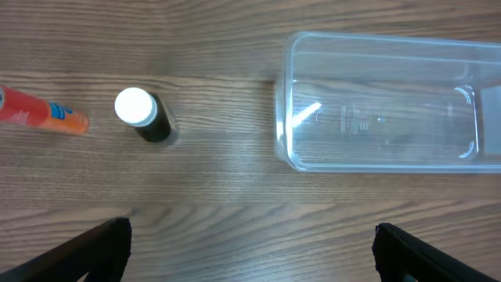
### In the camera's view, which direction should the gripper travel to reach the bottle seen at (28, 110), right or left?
left

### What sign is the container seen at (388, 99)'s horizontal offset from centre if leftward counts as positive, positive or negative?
negative

